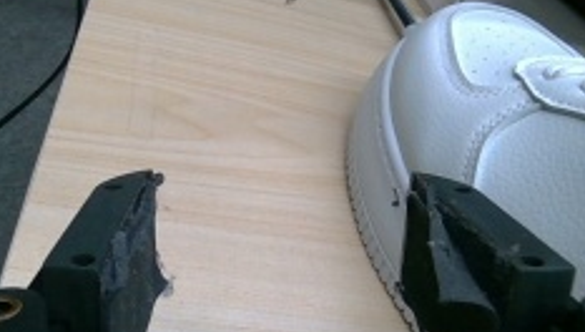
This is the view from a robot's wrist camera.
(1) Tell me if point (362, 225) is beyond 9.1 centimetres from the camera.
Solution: yes
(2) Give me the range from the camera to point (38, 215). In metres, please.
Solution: Maybe 0.159 metres.
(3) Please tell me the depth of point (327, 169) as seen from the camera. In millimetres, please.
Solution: Approximately 220 millimetres.
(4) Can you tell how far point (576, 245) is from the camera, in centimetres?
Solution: I'd estimate 11.7 centimetres.
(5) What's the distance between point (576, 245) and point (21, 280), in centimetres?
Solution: About 13.4 centimetres.
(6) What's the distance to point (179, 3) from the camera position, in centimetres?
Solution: Estimated at 28.9 centimetres.
